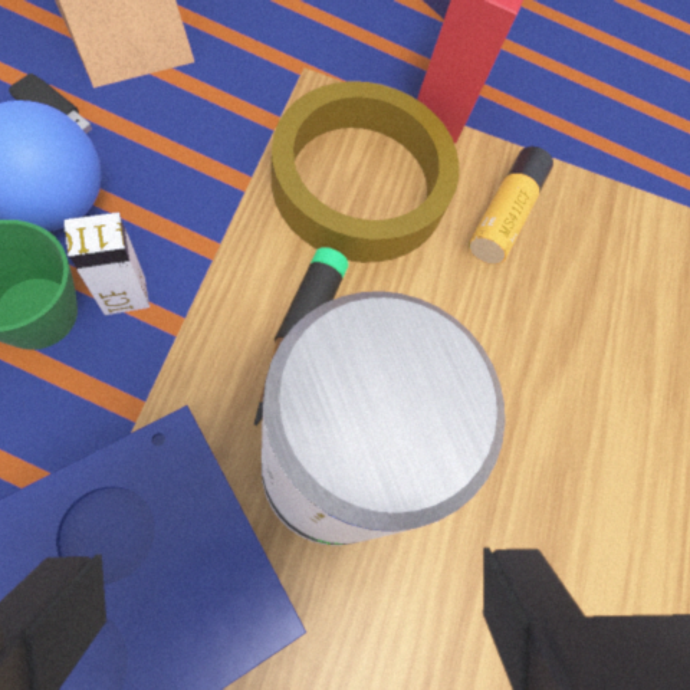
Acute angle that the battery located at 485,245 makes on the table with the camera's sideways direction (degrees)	61
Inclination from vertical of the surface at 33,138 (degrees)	68
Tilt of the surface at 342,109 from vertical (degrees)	0
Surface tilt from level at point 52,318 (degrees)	82
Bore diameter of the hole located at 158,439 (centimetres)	0.6
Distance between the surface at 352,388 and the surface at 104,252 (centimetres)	13.0
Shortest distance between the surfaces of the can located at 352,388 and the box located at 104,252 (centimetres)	8.4
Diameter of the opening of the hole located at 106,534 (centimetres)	3.7
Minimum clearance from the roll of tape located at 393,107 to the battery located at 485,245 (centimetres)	1.8
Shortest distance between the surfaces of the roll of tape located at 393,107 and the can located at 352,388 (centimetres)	7.4
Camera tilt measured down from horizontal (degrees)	68
